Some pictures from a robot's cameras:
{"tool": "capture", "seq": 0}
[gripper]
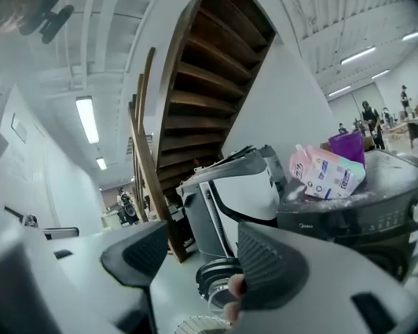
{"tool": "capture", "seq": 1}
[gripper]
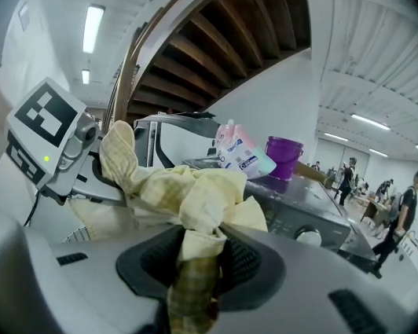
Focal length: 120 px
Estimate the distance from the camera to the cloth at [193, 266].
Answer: The cloth at [193, 266] sits about 0.09 metres away.
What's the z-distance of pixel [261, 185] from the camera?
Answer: Looks like 0.35 metres.
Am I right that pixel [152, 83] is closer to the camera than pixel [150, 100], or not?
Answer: Yes
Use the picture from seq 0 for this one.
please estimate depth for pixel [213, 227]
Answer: 0.74 metres from the camera.
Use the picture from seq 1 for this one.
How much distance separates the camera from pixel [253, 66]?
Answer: The camera is 1.32 metres from pixel [253, 66].
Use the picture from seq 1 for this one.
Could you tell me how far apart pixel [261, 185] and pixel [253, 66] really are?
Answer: Looks like 1.83 metres.
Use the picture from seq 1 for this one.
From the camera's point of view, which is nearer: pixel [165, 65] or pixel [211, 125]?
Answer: The closer one is pixel [211, 125].
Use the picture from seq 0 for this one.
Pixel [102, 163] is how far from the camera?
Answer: 2.66 metres.
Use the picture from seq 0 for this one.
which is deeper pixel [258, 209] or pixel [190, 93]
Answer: Farther: pixel [190, 93]
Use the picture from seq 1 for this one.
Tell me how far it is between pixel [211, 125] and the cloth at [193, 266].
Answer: Close to 0.81 metres.
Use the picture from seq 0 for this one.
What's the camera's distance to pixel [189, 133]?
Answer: The camera is 1.55 metres from pixel [189, 133].
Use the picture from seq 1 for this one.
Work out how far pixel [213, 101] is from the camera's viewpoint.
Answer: It's 1.84 metres away.
